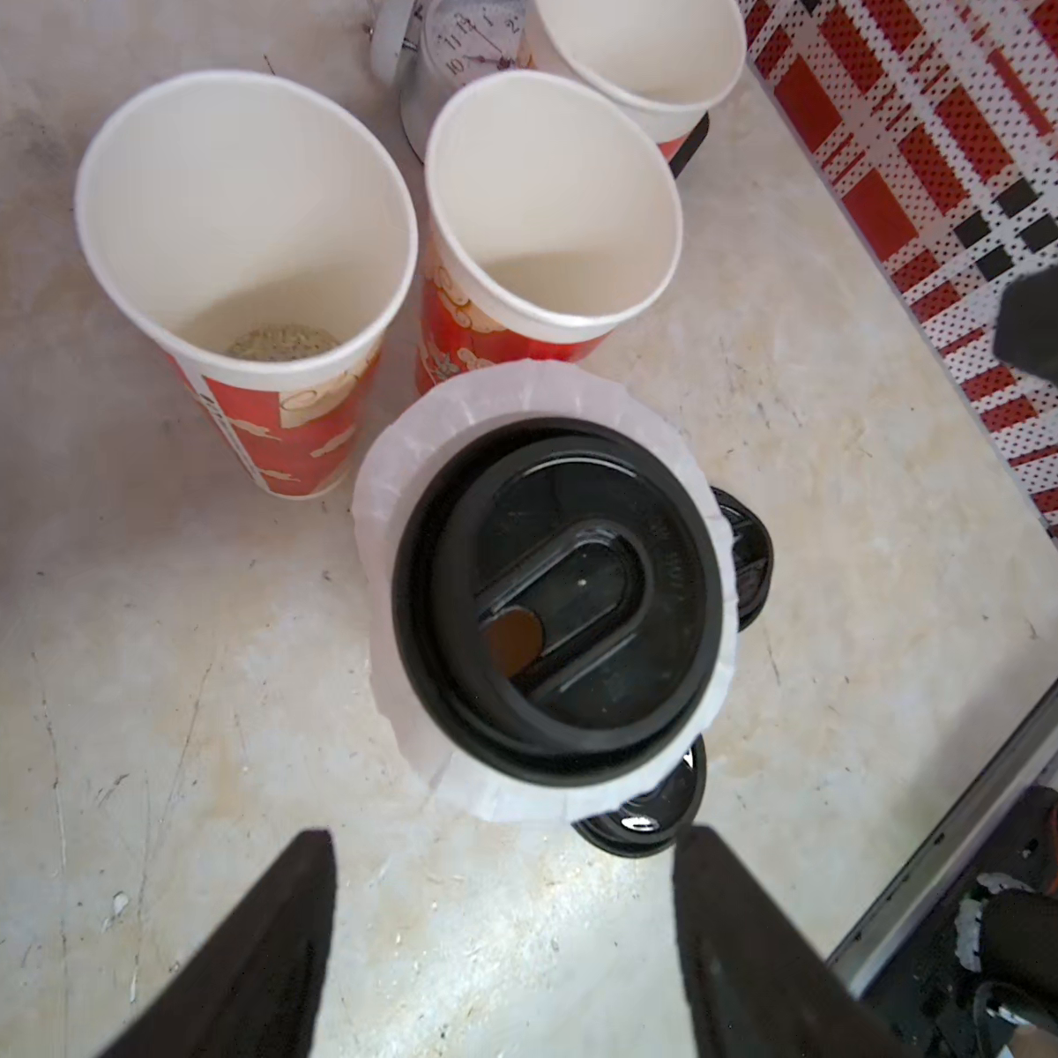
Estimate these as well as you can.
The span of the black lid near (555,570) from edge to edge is 8.4 cm.
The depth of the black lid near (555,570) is 14.7 cm.
